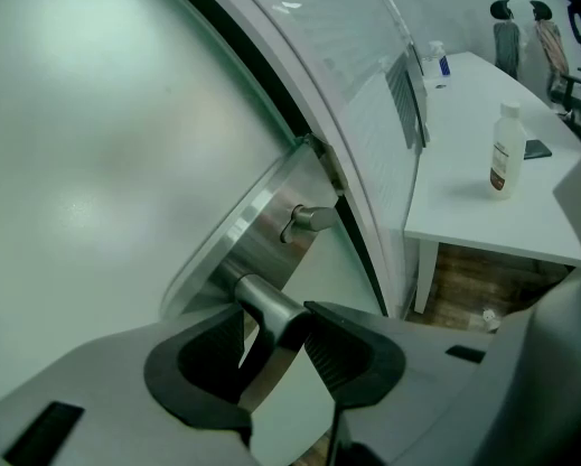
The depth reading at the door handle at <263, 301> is 10.6cm.
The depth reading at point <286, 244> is 13.4cm.
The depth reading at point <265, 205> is 12.1cm.
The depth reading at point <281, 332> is 9.6cm.
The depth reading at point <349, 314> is 9.0cm.
